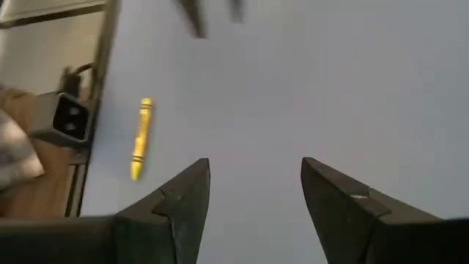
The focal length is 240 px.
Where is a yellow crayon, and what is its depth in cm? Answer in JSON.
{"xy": [141, 138], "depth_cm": 25.6}
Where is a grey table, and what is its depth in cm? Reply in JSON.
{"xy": [330, 88], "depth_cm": 24.7}
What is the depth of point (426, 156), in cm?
20.8
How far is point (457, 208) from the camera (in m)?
0.191
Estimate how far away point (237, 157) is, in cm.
23.7
